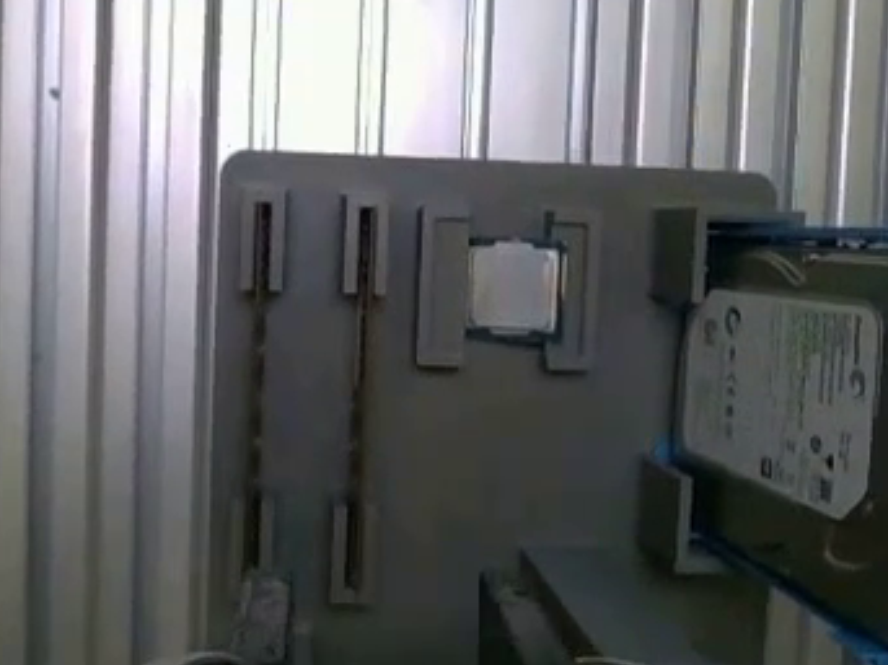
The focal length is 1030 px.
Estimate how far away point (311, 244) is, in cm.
36.9
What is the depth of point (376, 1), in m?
0.376
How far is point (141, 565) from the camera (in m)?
0.385
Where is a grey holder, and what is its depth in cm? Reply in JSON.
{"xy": [495, 454], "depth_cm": 37.8}
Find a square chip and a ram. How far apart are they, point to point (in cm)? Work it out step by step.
Square chip: at (516, 288), depth ≈ 36.7 cm
Ram: at (358, 397), depth ≈ 37.2 cm
Offset across the image ≈ 6.9 cm
Depth offset = 37.2 - 36.7 = 0.5 cm
Distance = √(offset across the image² + depth offset²) = √(6.9² + 0.5²) = 6.9 cm
